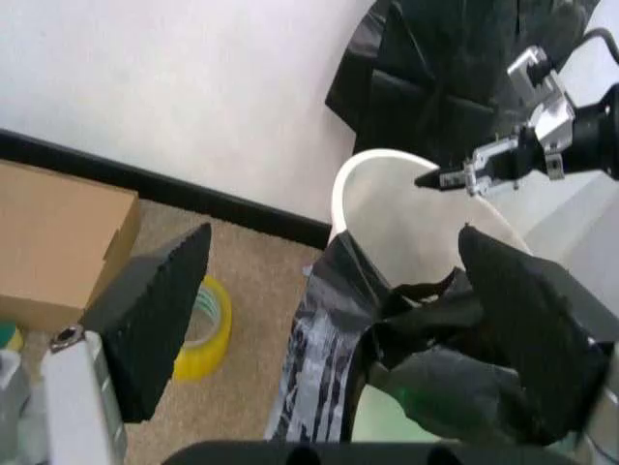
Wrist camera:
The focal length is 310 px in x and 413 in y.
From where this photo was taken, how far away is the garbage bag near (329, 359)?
0.206 m
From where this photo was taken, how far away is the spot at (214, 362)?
0.455 m
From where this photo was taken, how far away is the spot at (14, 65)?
0.462 m
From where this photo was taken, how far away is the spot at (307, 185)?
0.545 m
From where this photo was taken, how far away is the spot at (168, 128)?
0.503 m
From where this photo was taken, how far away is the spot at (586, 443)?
0.067 m
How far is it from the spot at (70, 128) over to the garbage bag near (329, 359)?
0.536 m
